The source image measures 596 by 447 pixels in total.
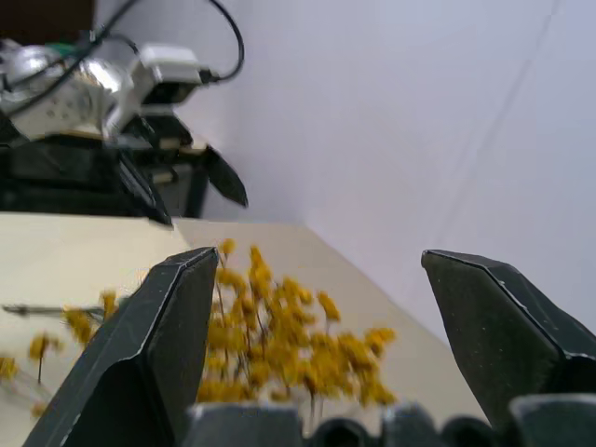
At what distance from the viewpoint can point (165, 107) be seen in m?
0.321

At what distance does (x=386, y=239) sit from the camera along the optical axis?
0.846 meters

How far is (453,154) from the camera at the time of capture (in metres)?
0.739

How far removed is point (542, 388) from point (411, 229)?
30.29 inches

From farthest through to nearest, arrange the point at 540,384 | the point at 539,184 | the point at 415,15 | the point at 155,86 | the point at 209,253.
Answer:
the point at 415,15 > the point at 539,184 > the point at 155,86 > the point at 209,253 > the point at 540,384

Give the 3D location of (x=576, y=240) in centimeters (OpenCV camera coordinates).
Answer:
(44.0, 2.9, 57.0)

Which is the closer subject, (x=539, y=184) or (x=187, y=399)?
(x=187, y=399)

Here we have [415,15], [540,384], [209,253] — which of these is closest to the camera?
[540,384]

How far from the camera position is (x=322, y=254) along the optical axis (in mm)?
937

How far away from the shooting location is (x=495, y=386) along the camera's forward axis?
0.072 meters

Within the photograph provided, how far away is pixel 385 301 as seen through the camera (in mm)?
823

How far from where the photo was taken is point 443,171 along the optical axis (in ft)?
2.470

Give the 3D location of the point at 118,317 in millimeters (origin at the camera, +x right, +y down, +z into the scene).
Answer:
(-31, 17, 65)

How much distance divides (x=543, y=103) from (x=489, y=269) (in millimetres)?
695

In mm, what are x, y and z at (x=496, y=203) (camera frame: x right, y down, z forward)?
(371, -35, 672)

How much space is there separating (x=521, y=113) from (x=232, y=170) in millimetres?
566

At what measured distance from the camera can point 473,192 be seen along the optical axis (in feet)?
2.318

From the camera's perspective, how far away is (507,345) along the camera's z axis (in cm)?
6.9

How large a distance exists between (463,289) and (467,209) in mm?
696

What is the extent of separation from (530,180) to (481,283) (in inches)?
26.36

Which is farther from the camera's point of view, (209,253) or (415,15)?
(415,15)

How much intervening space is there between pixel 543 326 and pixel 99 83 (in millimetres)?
369

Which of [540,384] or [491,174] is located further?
[491,174]
